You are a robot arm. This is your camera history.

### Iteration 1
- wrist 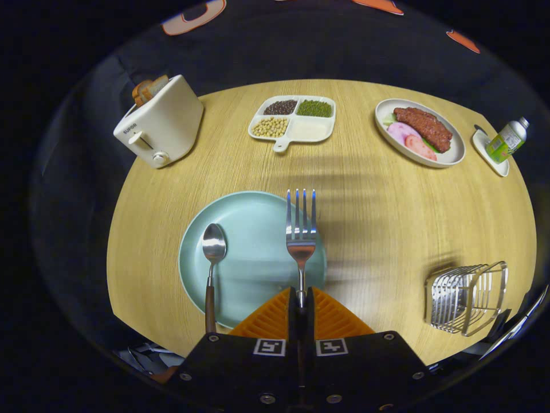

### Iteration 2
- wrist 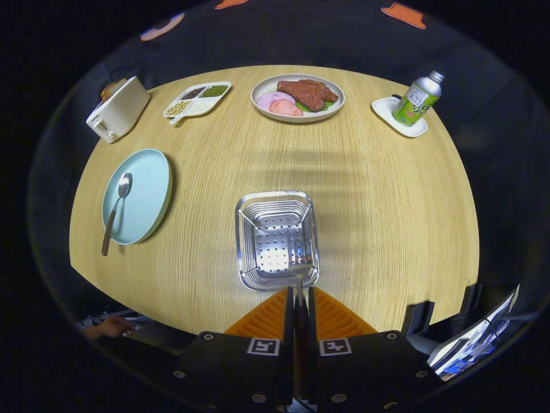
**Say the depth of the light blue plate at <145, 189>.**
Maybe 31.2 cm.

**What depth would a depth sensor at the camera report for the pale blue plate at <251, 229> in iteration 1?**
Close to 26.9 cm.

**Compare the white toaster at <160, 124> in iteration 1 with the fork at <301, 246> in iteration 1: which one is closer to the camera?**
The fork, it seems.

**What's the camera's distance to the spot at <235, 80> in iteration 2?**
Depth: 41.5 cm.

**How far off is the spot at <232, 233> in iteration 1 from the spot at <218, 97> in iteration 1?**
Around 50.4 cm.

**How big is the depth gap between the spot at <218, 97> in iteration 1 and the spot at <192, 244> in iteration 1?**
Estimated 21.7 cm.

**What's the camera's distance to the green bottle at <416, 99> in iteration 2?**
Looks like 24.7 cm.

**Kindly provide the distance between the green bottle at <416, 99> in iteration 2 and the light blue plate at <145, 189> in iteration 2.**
Roughly 59.9 cm in a straight line.

